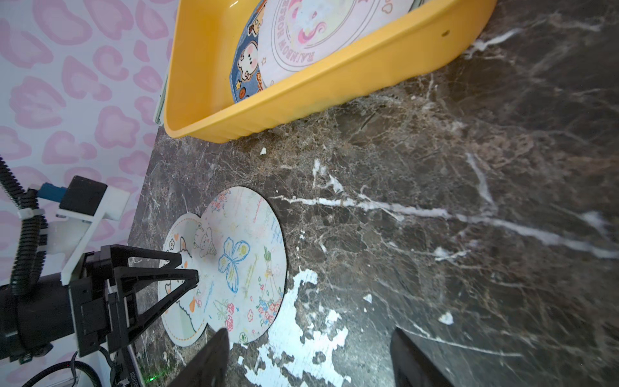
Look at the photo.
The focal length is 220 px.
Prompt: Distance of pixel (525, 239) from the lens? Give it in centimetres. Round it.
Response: About 13 centimetres

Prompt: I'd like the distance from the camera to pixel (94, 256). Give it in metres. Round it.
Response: About 0.23 metres

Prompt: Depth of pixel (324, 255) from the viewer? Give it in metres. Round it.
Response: About 0.20 metres

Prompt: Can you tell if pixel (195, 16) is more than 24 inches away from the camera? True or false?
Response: False

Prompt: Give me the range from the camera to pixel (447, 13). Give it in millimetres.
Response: About 107 millimetres

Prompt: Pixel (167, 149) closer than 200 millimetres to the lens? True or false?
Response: False

